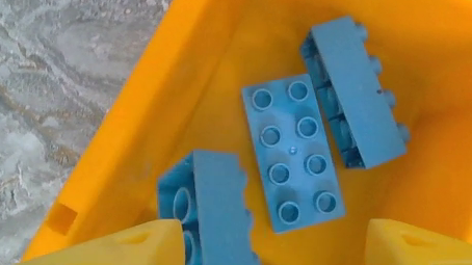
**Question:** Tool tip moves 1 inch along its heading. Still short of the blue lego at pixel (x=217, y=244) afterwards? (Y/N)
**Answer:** N

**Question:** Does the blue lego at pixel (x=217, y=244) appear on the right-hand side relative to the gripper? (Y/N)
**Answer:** N

